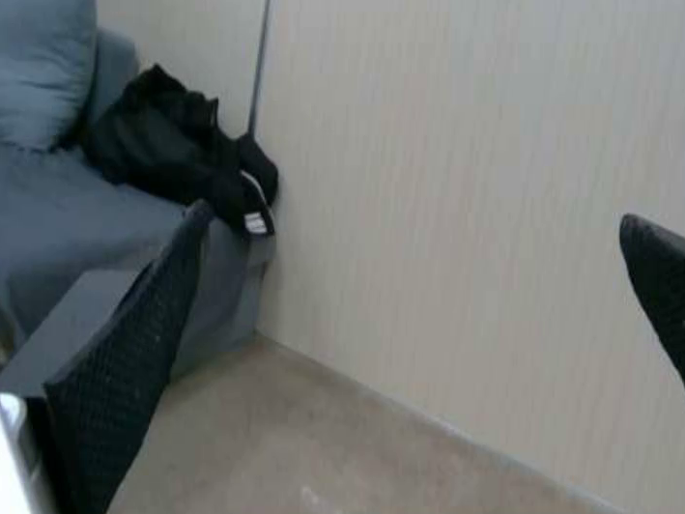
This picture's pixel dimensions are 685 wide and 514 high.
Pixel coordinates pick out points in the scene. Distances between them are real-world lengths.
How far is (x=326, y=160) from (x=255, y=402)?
19.38 inches

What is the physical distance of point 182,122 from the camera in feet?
4.002

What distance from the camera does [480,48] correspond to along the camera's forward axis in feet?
3.555

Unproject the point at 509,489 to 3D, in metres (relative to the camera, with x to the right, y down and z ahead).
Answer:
(0.377, 0.392, 1.046)

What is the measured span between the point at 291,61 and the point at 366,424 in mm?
738

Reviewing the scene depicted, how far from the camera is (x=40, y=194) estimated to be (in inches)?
37.35

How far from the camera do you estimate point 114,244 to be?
85.1cm

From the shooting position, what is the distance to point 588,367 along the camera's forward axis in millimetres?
1045

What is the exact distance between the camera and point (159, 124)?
3.931 ft

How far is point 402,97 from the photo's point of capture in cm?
116.9

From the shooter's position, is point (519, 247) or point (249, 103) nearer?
point (519, 247)

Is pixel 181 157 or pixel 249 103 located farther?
pixel 249 103

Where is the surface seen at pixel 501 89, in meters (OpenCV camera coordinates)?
(0.373, -0.293, 1.072)

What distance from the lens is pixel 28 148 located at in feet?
4.099

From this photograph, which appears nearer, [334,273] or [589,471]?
[589,471]

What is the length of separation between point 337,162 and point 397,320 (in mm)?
347

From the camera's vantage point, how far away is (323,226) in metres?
1.291

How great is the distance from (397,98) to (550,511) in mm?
800

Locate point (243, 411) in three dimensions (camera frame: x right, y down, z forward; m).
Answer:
(-0.216, 0.258, 1.086)

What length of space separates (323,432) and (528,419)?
0.489 meters

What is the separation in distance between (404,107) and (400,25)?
5.98 inches
